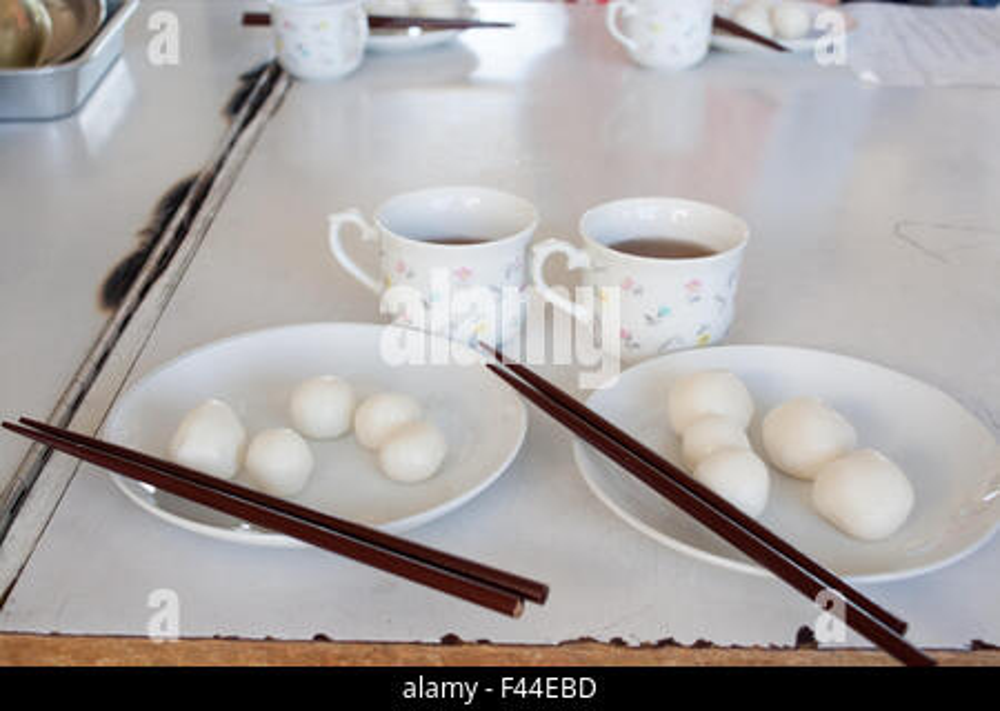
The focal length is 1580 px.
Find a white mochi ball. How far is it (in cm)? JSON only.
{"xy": [863, 494], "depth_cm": 62.3}
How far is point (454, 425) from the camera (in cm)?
69.4
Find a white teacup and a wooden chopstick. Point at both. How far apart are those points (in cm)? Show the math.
White teacup: pixel (652, 281), depth ≈ 72.0 cm
Wooden chopstick: pixel (314, 516), depth ≈ 60.2 cm
Difference across the image ≈ 17.0 cm
Depth difference = 72.0 - 60.2 = 11.8 cm
Distance = √(difference across the image² + depth difference²) = √(17.0² + 11.8²) = 20.7 cm
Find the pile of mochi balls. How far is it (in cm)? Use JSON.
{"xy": [314, 423], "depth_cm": 68.3}
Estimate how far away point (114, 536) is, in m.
0.638
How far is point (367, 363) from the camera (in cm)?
73.6
